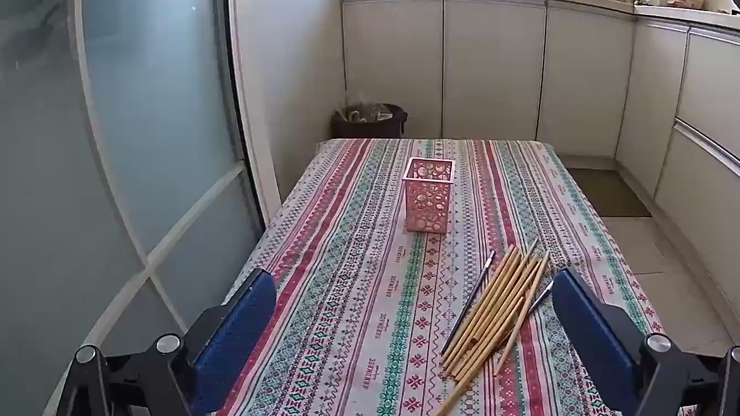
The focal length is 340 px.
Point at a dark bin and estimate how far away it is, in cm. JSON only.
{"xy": [392, 126], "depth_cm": 117.2}
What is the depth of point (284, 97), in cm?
84.3
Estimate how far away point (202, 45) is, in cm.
36.8
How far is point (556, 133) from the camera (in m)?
1.36
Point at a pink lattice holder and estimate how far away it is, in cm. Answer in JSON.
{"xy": [426, 211], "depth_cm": 53.6}
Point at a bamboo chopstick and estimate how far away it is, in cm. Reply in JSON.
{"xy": [525, 309], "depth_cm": 38.7}
